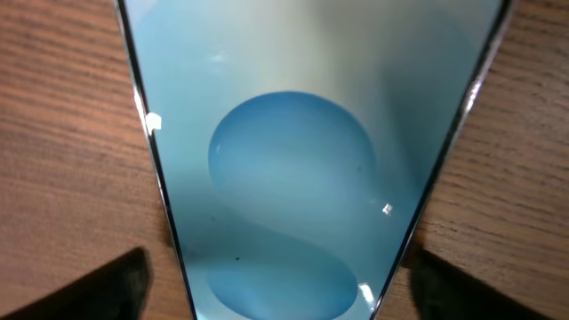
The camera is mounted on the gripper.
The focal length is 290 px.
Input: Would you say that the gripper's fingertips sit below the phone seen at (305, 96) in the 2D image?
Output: Yes.
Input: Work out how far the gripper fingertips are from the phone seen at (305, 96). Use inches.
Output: It's 2.3 inches.
